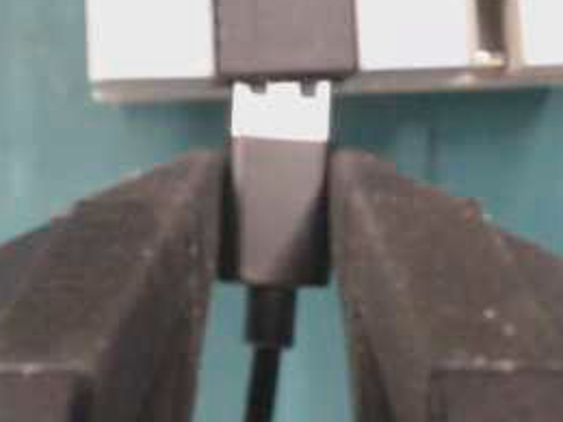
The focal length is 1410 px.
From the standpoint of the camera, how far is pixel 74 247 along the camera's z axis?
0.381 ft

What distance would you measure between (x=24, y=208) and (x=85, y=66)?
20 millimetres

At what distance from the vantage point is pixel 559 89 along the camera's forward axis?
0.190 m

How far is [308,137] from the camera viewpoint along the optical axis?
16.9 centimetres

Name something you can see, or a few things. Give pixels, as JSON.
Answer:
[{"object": "USB cable", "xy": [282, 211]}]

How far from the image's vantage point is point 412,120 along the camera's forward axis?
7.43 inches

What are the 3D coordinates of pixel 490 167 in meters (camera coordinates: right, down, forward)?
(0.028, -0.006, 0.190)

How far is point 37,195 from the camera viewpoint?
0.186 meters

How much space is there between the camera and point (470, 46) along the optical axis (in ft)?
0.523

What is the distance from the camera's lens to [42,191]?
186 mm

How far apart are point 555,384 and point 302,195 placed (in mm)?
84

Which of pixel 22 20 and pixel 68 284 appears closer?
pixel 68 284

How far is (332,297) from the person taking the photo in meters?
0.191

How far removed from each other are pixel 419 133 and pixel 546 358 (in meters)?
0.100

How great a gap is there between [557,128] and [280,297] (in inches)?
1.88

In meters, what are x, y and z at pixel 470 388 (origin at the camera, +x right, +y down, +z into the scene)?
(0.012, 0.011, 0.087)
